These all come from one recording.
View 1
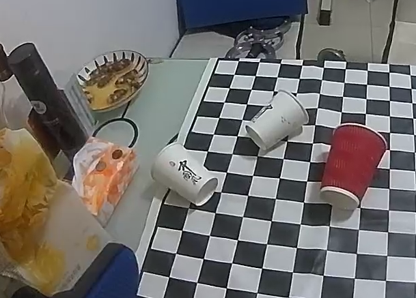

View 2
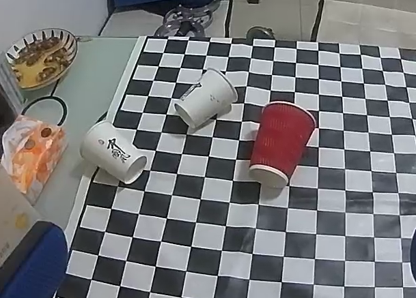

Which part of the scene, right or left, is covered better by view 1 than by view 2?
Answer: Left.
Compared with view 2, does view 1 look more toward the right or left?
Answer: Left.
